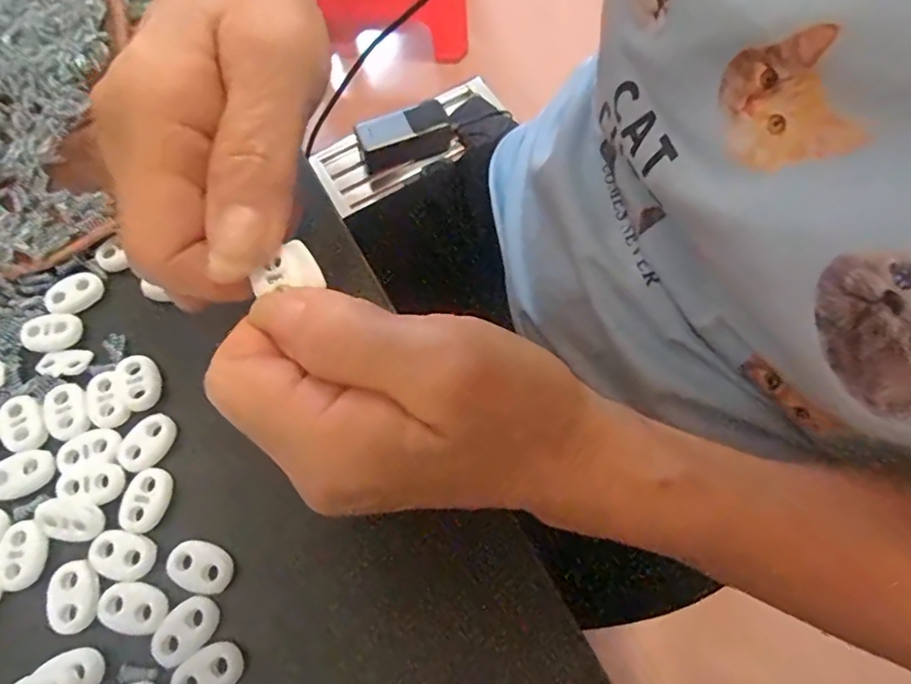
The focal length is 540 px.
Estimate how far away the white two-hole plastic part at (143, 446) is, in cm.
20.3
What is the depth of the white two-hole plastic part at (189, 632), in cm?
17.9
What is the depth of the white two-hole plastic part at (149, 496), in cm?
19.6
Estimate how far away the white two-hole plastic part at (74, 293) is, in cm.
22.5
